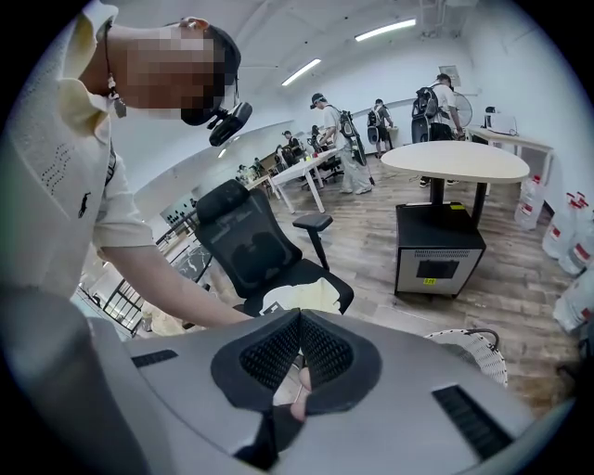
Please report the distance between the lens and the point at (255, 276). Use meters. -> 0.911 m
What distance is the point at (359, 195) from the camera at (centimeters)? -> 247.3 cm
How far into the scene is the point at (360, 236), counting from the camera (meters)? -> 1.621 m
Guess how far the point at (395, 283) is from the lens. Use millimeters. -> 888 mm
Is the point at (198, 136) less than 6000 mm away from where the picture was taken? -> yes
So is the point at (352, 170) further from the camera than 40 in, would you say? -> yes
